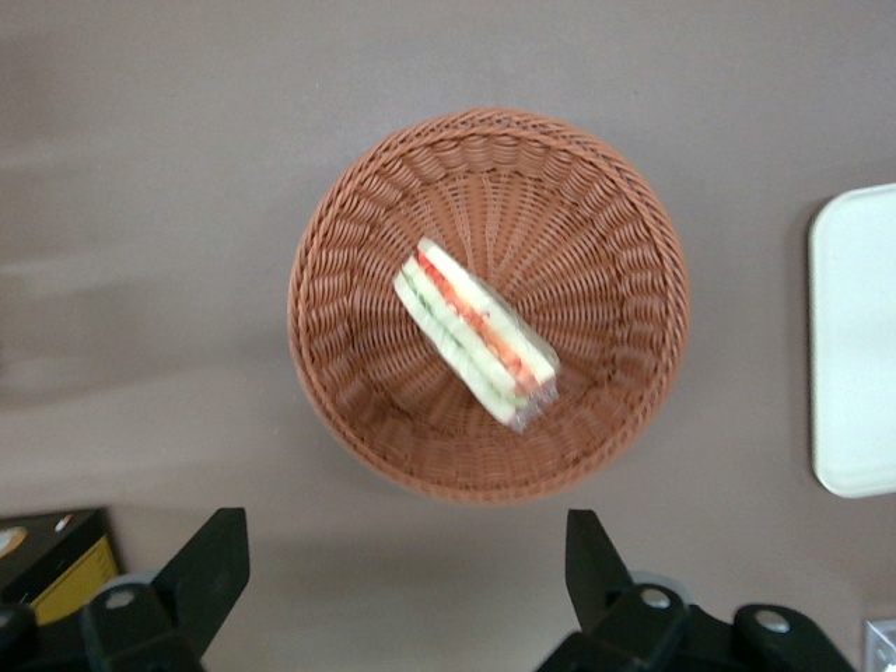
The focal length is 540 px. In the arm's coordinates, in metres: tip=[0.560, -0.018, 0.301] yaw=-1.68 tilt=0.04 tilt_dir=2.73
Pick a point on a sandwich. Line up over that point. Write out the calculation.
Sandwich: at (501, 360)
Spot straight below the gripper: (439, 334)
Gap right in the picture ≈ 0.042 m
Gap up in the picture ≈ 0.004 m
Picture right, in the arm's axes = (cos(yaw), sin(yaw)) = (cos(-1.68), sin(-1.68)) = (-0.109, -0.994)
Picture up, in the arm's axes = (-sin(yaw), cos(yaw)) = (0.994, -0.109)
Move = gap right × picture right + gap up × picture up = 0.042 × (-0.109, -0.994) + 0.004 × (0.994, -0.109) = (-0.001, -0.042) m
New position = tip + move = (0.560, -0.018) + (-0.001, -0.042) = (0.559, -0.060) m
Distance to move = √((-0.001)² + (-0.042)²) = 0.042 m
Lined up already (within 0.02 m)? 0.042 ≥ 0.02, so no
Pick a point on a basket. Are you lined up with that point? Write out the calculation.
Basket: at (527, 199)
Spot straight below the gripper: (439, 334)
Gap right in the picture ≈ 0.069 m
Gap up in the picture ≈ 0.107 m
Picture right, in the arm's axes = (cos(yaw), sin(yaw)) = (cos(-1.68), sin(-1.68)) = (-0.109, -0.994)
Picture up, in the arm's axes = (-sin(yaw), cos(yaw)) = (0.994, -0.109)
Move = gap right × picture right + gap up × picture up = 0.069 × (-0.109, -0.994) + 0.107 × (0.994, -0.109) = (0.099, -0.080) m
New position = tip + move = (0.560, -0.018) + (0.099, -0.080) = (0.659, -0.098) m
Distance to move = √(0.099² + (-0.080)²) = 0.127 m
Lined up (within 0.02 m)? 0.127 ≥ 0.02, so no
